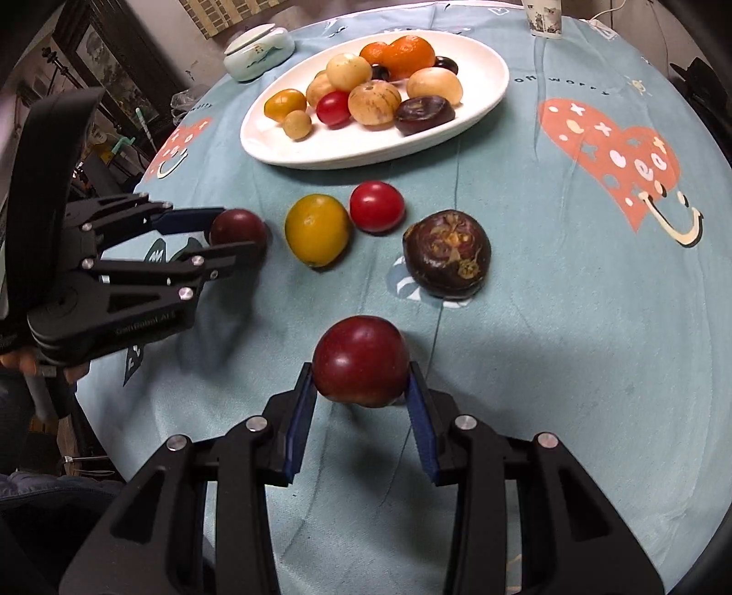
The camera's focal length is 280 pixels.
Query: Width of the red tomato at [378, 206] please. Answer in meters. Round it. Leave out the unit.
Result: 0.03
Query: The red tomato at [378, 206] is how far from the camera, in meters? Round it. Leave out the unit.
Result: 0.15
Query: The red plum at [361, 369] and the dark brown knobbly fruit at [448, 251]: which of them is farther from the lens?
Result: dark brown knobbly fruit
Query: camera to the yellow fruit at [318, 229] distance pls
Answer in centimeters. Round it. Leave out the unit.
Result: 14
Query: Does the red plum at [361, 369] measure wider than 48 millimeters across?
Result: No
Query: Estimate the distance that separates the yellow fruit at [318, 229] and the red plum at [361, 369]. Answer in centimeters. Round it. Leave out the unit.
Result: 8
